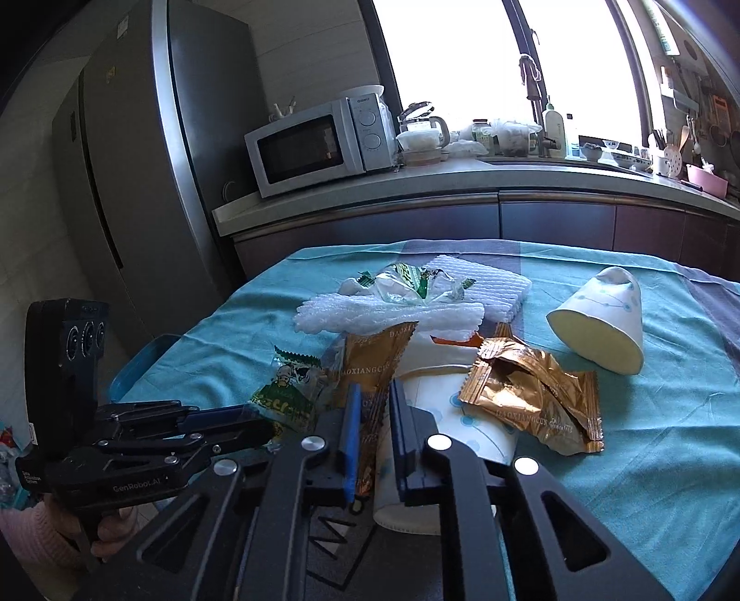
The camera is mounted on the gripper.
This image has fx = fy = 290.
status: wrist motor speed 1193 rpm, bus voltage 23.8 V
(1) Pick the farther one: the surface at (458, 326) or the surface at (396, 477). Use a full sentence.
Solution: Between the surface at (396, 477) and the surface at (458, 326), the one that lies farther from the camera is the surface at (458, 326).
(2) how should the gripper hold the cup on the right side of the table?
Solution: light grip, avoid crushing it
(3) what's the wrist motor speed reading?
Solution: 1193 rpm
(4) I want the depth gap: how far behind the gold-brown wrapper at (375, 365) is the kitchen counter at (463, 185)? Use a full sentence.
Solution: In this image, the kitchen counter at (463, 185) is behind the gold-brown wrapper at (375, 365) by roughly 43 cm.
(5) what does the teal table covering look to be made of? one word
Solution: fabric
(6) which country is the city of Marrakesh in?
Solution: Marrakesh is in Morocco.
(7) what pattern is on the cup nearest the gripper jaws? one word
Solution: dots
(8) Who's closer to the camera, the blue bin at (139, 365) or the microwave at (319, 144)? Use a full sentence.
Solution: Checking the blue bin at (139, 365) against the microwave at (319, 144), the one with less depth is the blue bin.
